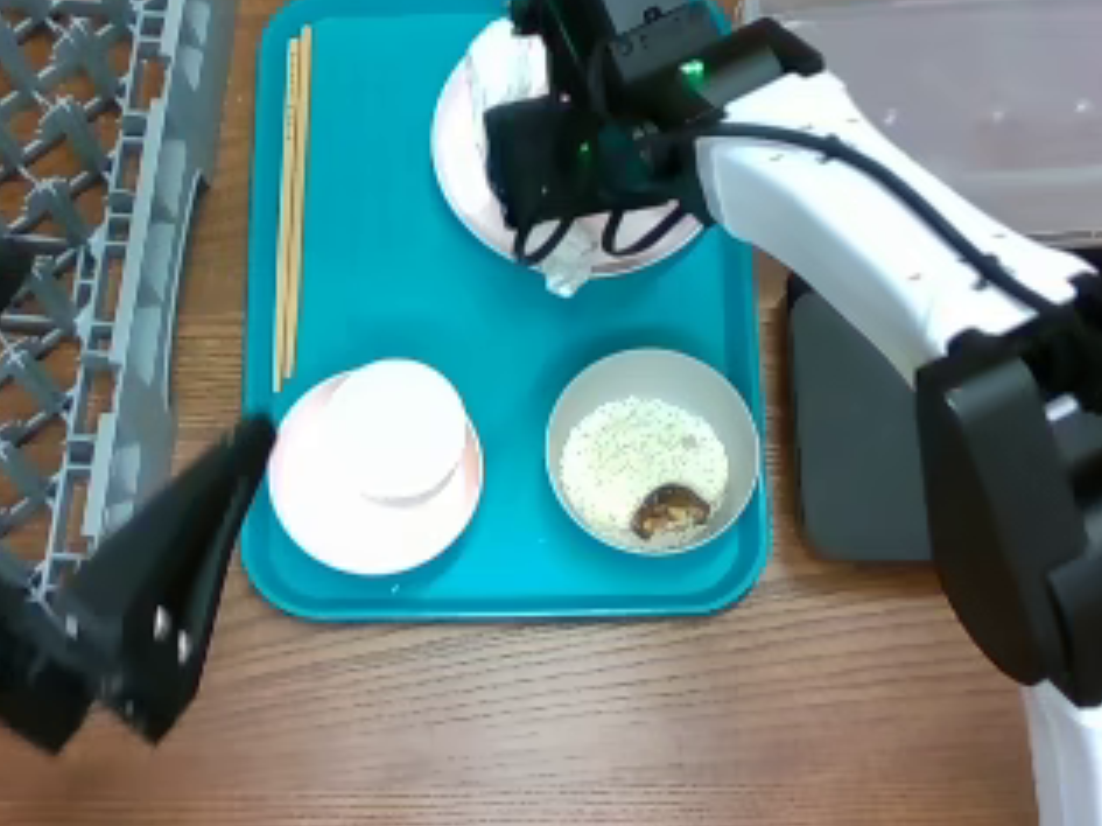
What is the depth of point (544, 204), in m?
0.84
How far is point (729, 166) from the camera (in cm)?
64.7
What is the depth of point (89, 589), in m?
0.38
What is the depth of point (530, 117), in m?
0.84
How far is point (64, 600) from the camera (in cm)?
37.5
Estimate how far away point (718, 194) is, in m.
0.67
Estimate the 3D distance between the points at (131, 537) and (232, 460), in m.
0.04
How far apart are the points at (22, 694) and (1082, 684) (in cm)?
34.7
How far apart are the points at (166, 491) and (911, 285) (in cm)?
28.4
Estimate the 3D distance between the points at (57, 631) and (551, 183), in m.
0.47
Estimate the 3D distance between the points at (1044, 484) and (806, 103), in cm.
20.1
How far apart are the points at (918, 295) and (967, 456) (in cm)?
6.7
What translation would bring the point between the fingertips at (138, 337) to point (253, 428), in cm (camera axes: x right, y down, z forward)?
3.6, 2.4, -2.9
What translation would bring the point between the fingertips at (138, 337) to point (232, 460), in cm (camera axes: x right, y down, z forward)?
3.1, 3.2, -3.3
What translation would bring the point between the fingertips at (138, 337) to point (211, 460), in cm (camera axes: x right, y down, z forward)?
2.7, 3.2, -3.9
